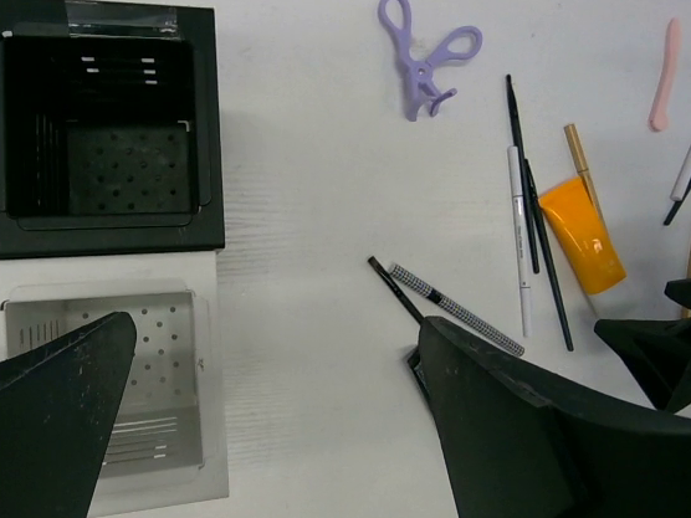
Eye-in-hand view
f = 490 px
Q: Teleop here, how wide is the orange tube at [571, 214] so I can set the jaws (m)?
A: 0.037 meters.
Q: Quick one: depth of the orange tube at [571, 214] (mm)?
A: 385 millimeters.
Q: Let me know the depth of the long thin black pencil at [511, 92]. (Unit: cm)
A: 38.5 centimeters.
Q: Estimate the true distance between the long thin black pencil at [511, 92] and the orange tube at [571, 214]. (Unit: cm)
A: 10.8 centimeters.
